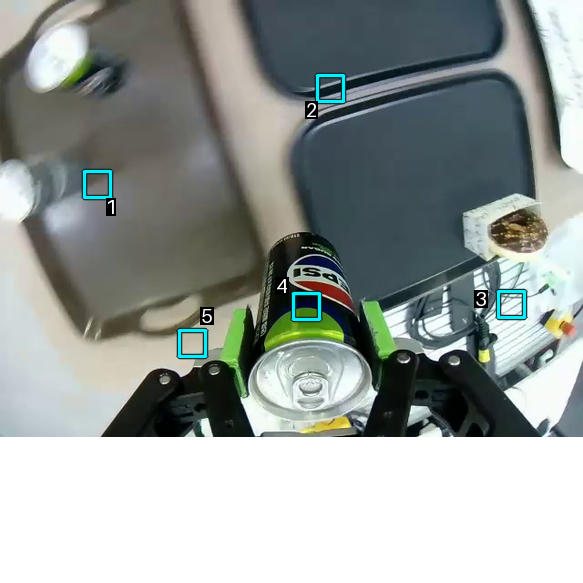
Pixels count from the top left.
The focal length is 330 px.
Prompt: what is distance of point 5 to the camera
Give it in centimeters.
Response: 40.9

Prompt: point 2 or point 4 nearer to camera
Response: point 4

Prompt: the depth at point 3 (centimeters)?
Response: 65.4

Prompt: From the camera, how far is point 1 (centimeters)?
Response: 33.6

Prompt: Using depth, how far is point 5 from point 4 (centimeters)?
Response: 33.6

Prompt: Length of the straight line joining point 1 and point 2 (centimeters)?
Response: 28.6

